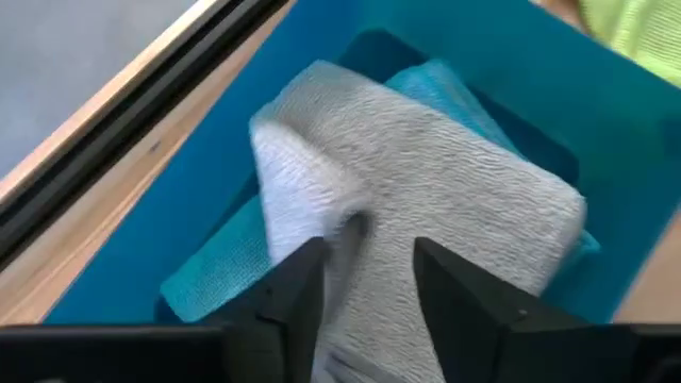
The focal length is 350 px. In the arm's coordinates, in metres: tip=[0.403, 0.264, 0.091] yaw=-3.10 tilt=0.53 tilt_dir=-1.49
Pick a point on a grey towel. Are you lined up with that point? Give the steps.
Grey towel: at (426, 181)
Where the gripper would land: (369, 255)
Gap right in the picture ≈ 0.026 m
Gap up in the picture ≈ 0.034 m
Picture right, in the arm's axes = (cos(yaw), sin(yaw)) = (cos(-3.10), sin(-3.10)) = (-0.999, -0.042)
Picture up, in the arm's axes = (-sin(yaw), cos(yaw)) = (0.042, -0.999)
Move = gap right · picture right + gap up · picture up = 0.026 · (-0.999, -0.042) + 0.034 · (0.042, -0.999) = (-0.025, -0.035) m
New position = tip + move = (0.403, 0.264) + (-0.025, -0.035) = (0.378, 0.229) m
Length of the move = √((-0.025)² + (-0.035)²) = 0.043 m
Lined up (within 0.02 m)? 0.043 ≥ 0.02, so no
